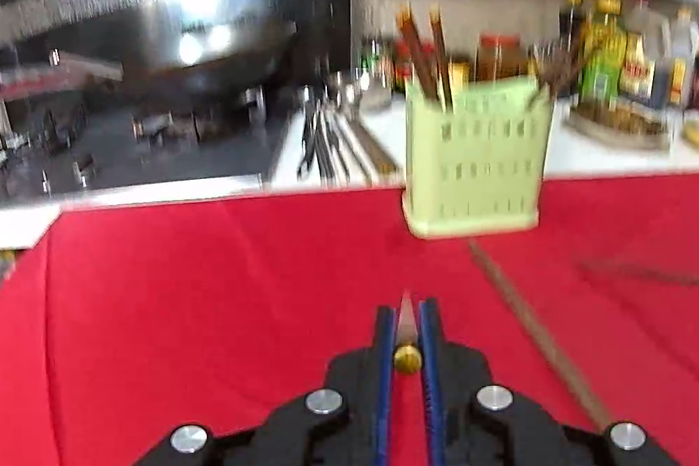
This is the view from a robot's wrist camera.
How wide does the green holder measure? 0.137 m
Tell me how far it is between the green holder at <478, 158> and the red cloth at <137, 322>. 0.342 m
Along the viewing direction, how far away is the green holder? 0.397 m
